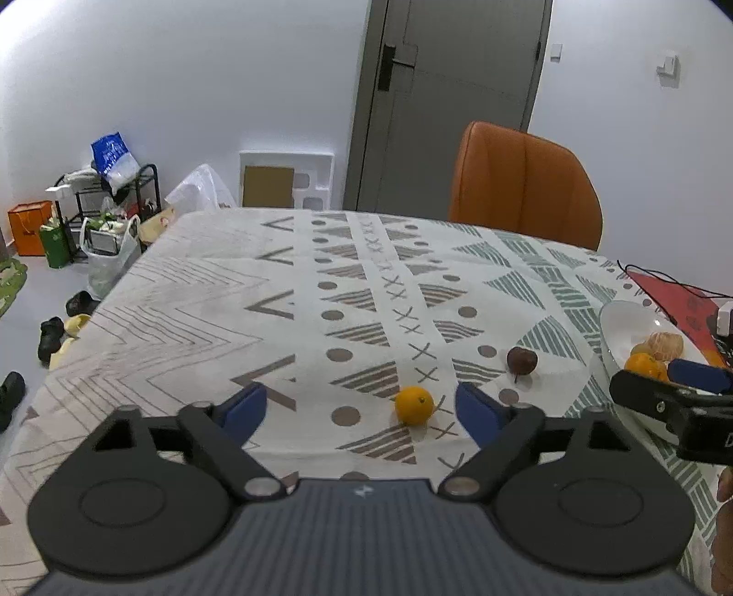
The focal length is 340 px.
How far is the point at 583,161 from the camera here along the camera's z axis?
3.620ft

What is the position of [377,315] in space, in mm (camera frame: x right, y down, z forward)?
(13, 8, 291)

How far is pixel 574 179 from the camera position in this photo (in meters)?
0.72

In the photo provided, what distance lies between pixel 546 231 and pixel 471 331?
0.66 meters

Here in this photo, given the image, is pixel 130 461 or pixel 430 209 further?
pixel 430 209

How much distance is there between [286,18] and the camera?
1.09 m

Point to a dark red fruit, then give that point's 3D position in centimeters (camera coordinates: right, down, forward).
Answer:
[521, 360], at (12.8, 4.4, 25.2)

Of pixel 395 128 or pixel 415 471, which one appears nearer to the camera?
pixel 415 471

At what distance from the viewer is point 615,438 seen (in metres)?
0.07

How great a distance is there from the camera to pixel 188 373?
0.21 metres

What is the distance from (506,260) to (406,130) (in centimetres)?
131.9

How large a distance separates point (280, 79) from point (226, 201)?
24.85 inches

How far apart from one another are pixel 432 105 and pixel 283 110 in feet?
2.31

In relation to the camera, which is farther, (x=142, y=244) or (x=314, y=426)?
(x=142, y=244)

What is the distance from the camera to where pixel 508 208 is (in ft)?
2.41

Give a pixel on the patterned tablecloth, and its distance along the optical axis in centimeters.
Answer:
(193, 294), 28.4 centimeters

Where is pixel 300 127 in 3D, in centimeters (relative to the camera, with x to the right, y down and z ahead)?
(-29.5, -84.0, 143.4)

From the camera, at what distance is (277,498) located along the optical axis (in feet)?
0.19

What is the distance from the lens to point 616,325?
0.970 ft

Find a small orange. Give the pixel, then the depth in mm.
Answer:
(413, 405), 204 mm
